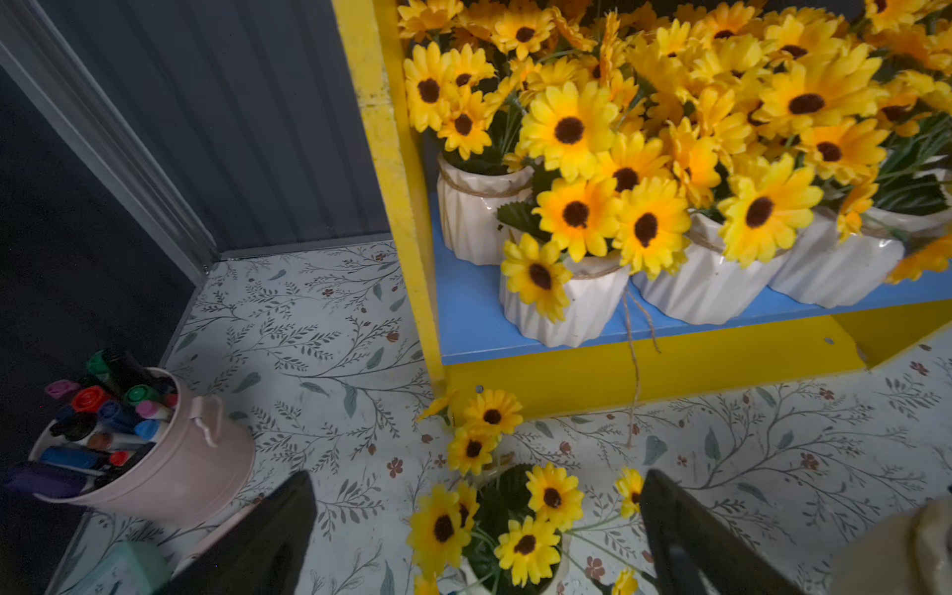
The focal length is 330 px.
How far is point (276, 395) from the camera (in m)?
0.381
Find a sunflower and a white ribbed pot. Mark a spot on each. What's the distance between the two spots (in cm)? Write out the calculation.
Sunflower: at (527, 552), depth: about 19.5 cm
White ribbed pot: at (471, 195), depth: about 25.4 cm
Difference in the image plane: about 21.6 cm
Depth difference = 25.4 - 19.5 = 5.9 cm
Total distance = sqrt(difference in the image plane^2 + depth difference^2) = sqrt(21.6^2 + 5.9^2) = 22.4 cm
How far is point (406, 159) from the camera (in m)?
0.152
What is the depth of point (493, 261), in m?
0.294
